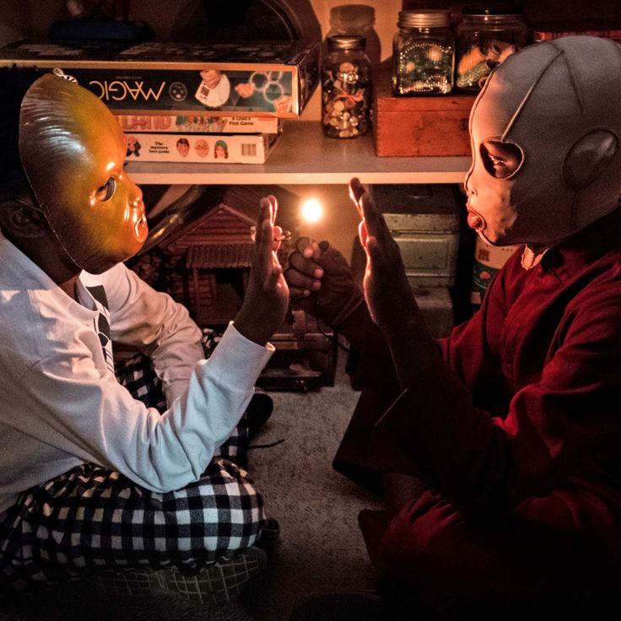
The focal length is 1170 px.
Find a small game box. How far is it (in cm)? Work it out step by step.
Position in the image: (197, 124)
Opposite edges: (118, 121), (280, 126)
Size in the image = √((280 - 118)² + (126 - 121)²) = 162 px
Physical size ≈ 25.9 cm
Distance = focal length × physical size / size in the image = 1170 × 25.9 / 162 = 187.1 cm
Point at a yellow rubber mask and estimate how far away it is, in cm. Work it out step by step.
Position in the image: (80, 173)
Opposite edges: (43, 77), (114, 264)
Size in the image = √((114 - 43)² + (264 - 77)²) = 200 px
Physical size ≈ 24.4 cm
Distance = focal length × physical size / size in the image = 1170 × 24.4 / 200 = 142.7 cm
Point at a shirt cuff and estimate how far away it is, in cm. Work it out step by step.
Position in the image: (240, 356)
Opposite edges: (213, 351), (268, 361)
Size in the image = √((268 - 213)² + (361 - 351)²) = 56 px
Physical size ≈ 7.1 cm
Distance = focal length × physical size / size in the image = 1170 × 7.1 / 56 = 148.3 cm
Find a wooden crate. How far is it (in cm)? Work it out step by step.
Position in the image: (419, 122)
Opposite edges: (374, 114), (467, 132)
Size in the image = √((467 - 374)² + (132 - 114)²) = 95 px
Physical size ≈ 15.4 cm
Distance = focal length × physical size / size in the image = 1170 × 15.4 / 95 = 189.7 cm
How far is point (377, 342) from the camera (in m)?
1.602
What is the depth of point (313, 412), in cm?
198.5
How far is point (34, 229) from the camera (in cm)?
145.3
